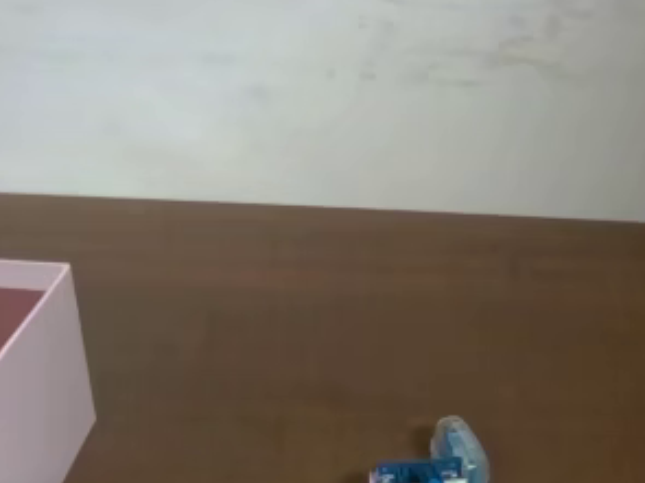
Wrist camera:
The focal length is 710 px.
Which is the more faraway one, pixel (180, 73) or pixel (552, 374)?
1) pixel (552, 374)
2) pixel (180, 73)
2)
pixel (49, 169) or pixel (226, 368) nearer to camera
1) pixel (226, 368)
2) pixel (49, 169)
1)
What's the distance between pixel (31, 377) and pixel (495, 210)?
1) 823 millimeters
2) 239 millimeters
3) 444 millimeters
3)
Guess how far pixel (495, 210) is from the lens.
1) 629 millimeters
2) 1182 millimeters
1)
Pixel (495, 145) is further than pixel (31, 377) by how much?
1) 314 millimeters
2) 615 millimeters
3) 224 millimeters
4) 439 millimeters
1)
I'd like to know the distance between pixel (552, 374) and pixel (226, 368).
1) 194 millimeters
2) 133 millimeters
1)
